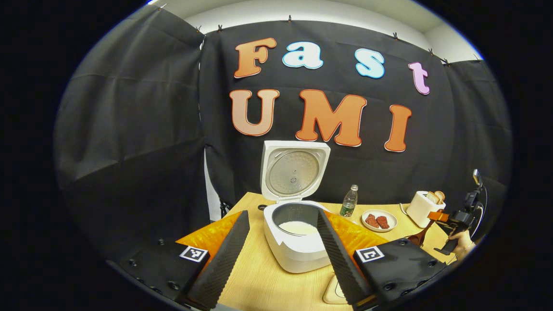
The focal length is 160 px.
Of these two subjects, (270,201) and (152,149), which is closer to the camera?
(152,149)

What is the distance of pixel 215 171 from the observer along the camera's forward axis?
1.068 meters

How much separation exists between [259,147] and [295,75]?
53.0 centimetres

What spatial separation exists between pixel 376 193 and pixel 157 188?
1.278 meters

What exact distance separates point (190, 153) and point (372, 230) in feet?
3.713

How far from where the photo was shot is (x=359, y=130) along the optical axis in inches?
29.07

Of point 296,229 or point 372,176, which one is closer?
point 296,229

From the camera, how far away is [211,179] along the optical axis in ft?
3.502

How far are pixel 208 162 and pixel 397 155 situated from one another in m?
1.265

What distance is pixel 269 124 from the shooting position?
34.11 inches

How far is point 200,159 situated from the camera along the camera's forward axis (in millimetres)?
1006

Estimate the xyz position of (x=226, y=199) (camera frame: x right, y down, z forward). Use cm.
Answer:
(-40.1, 40.5, 114.4)

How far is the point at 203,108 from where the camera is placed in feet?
3.121

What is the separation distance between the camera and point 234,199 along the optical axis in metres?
1.175

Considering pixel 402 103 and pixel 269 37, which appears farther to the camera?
pixel 269 37

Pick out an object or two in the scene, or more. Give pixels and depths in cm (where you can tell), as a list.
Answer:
- white rice cooker (295, 252): 28.6 cm
- wooden spoon (415, 238)

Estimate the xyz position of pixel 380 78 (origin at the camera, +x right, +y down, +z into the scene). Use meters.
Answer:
(0.592, -0.498, 0.625)

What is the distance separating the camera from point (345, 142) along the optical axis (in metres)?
0.771
